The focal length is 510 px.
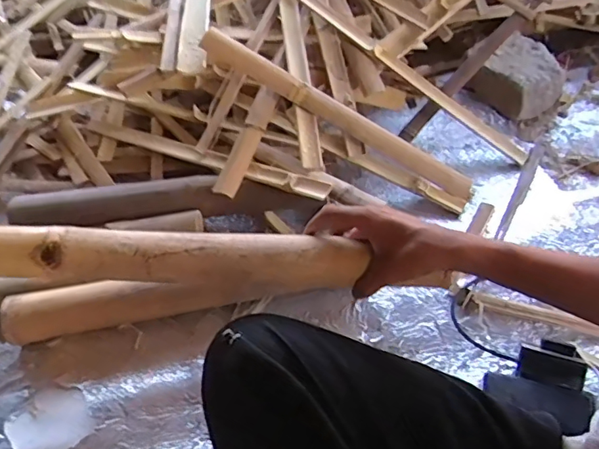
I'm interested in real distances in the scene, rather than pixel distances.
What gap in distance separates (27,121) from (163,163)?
28.9 centimetres

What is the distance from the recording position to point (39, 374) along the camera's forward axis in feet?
2.379

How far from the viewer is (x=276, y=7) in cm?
96.0

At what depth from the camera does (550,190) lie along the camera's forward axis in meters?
0.869

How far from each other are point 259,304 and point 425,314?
0.809ft

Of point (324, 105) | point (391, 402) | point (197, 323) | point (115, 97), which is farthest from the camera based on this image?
point (115, 97)

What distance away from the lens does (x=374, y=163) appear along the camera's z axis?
2.914 ft

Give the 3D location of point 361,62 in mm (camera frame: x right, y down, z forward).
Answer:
(115, -299, 942)

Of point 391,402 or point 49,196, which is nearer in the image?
point 391,402

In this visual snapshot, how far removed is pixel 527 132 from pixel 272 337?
0.713 m

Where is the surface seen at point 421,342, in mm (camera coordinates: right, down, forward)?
(173, 167, 721)

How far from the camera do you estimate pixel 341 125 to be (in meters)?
0.873

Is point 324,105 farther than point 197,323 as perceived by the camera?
Yes

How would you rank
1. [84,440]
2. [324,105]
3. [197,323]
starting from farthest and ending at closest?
[324,105] > [197,323] > [84,440]

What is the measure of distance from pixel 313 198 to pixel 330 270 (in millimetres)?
244

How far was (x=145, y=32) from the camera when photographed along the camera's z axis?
3.085ft

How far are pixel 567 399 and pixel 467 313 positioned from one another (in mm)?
171

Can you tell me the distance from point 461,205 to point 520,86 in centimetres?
28.4

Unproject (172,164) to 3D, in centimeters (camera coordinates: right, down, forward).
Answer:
(-24.0, -11.3, 96.4)

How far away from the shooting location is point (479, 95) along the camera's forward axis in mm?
1042

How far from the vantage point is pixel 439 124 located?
1.014m

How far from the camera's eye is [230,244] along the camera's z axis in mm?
560

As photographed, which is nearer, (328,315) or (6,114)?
(328,315)
